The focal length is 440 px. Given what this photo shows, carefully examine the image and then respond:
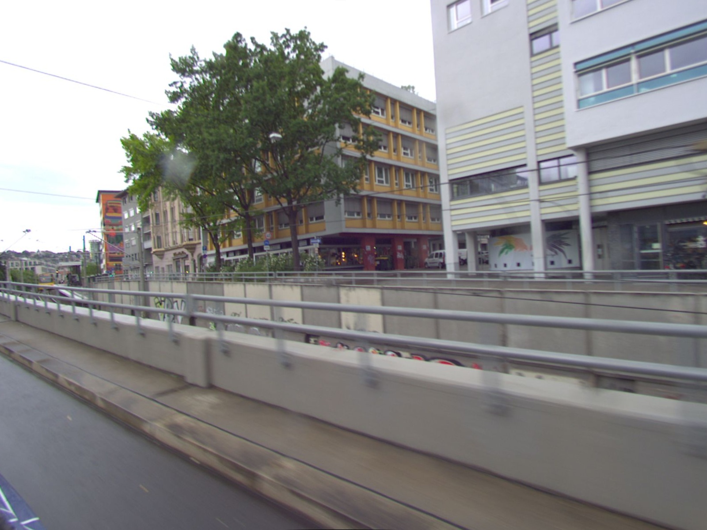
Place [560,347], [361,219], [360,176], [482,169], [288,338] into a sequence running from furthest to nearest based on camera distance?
[361,219], [360,176], [482,169], [288,338], [560,347]

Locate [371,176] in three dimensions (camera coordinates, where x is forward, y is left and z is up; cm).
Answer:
(4146, -172, 814)

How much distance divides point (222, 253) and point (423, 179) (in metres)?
25.5

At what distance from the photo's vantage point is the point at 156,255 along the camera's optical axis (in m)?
69.7

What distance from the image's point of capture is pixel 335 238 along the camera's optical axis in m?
42.6

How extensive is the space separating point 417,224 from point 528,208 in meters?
24.8

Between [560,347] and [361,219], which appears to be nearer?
[560,347]

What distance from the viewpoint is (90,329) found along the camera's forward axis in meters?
7.43

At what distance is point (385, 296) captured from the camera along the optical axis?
45.3ft

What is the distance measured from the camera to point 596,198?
2000 centimetres

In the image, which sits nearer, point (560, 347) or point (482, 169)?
point (560, 347)

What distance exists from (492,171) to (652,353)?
1626 centimetres

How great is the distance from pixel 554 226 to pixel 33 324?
23801mm

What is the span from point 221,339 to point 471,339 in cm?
1317

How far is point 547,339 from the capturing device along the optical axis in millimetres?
10516

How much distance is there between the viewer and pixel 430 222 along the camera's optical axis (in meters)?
49.2

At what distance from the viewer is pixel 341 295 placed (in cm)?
1504

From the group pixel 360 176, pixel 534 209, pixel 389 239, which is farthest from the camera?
pixel 389 239

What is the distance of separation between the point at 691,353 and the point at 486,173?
1679 centimetres

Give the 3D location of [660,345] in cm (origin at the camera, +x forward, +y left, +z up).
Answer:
(910, -624, -158)

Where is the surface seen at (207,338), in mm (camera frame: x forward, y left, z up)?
(21831, 7255, -3538)

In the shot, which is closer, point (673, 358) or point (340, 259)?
point (673, 358)

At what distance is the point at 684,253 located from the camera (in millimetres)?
18365
